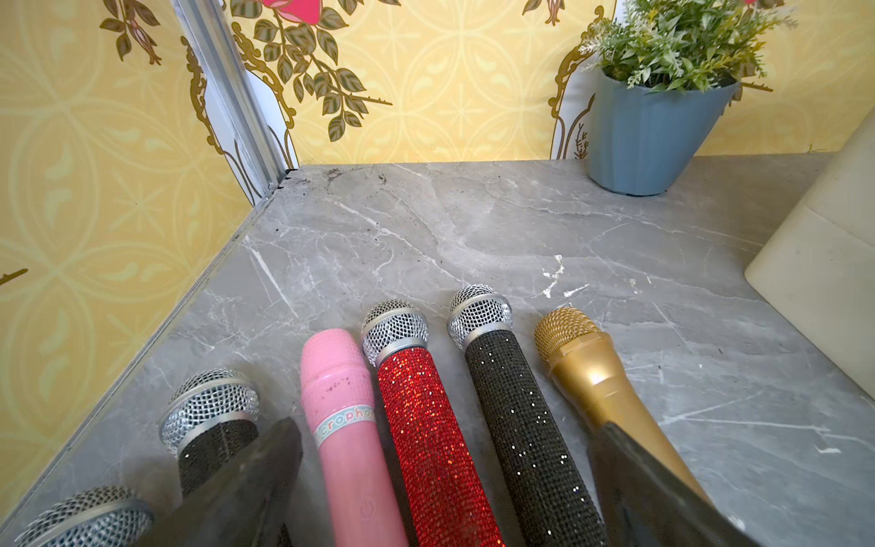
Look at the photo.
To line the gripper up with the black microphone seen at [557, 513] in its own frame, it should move 6 centimetres to the right and 8 centimetres down.
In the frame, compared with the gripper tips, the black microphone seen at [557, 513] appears lower.
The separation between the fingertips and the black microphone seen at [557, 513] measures 9 centimetres.
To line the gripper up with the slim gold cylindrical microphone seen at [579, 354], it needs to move 9 centimetres to the right.
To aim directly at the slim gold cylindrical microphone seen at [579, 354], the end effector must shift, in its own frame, down.
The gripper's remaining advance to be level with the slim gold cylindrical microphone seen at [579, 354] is 9 centimetres.
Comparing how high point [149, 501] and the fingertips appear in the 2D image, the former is lower.
